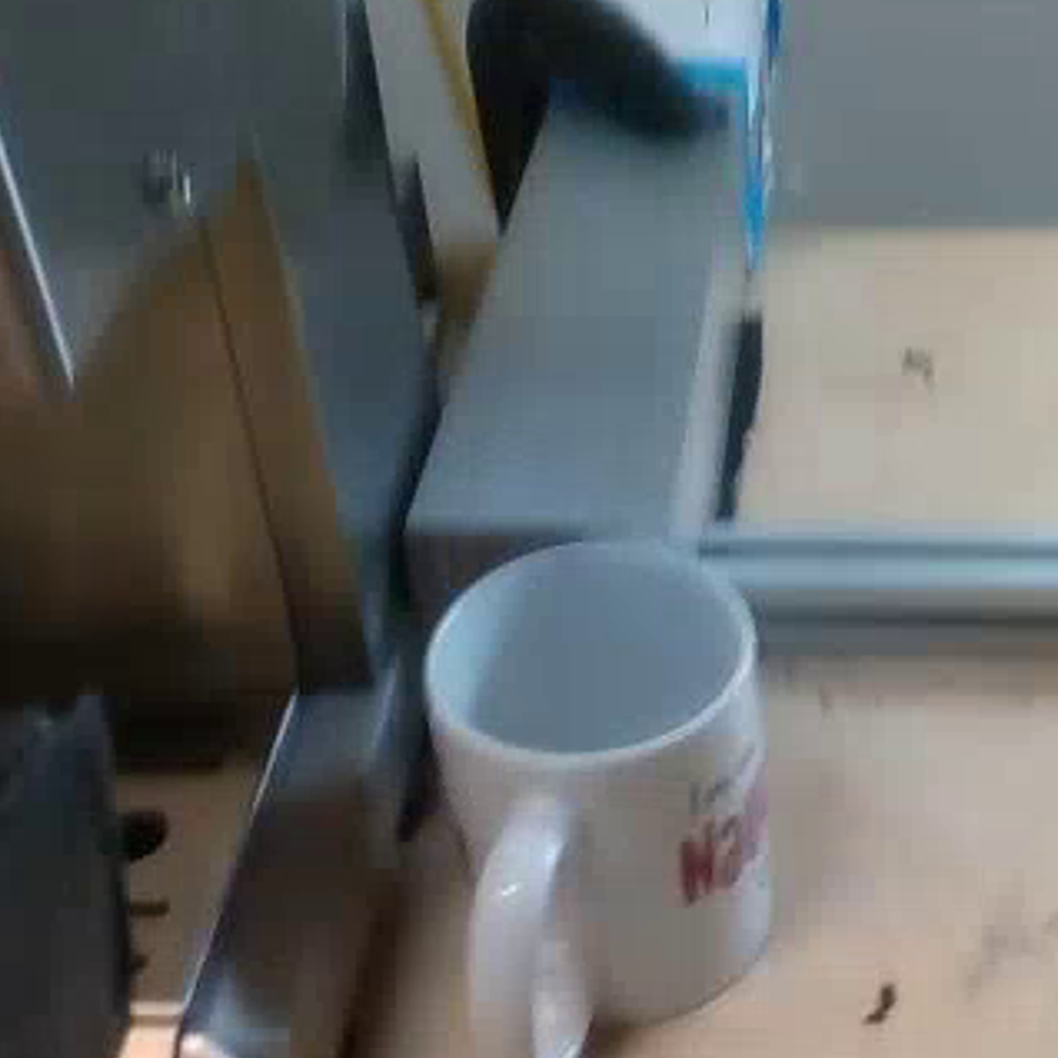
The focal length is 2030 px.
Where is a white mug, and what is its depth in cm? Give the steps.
Location: (590, 673)
Edge pixels: (574, 547), (639, 1018)
Size in the image = sqrt((639 - 574)**2 + (1018 - 547)**2) = 475 px
True size ~ 11.7 cm
Depth = focal length * true size / size in the image = 2030 * 11.7 / 475 = 50.0 cm
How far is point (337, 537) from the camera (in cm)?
52.1
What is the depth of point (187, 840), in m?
0.497
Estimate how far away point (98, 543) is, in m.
0.529
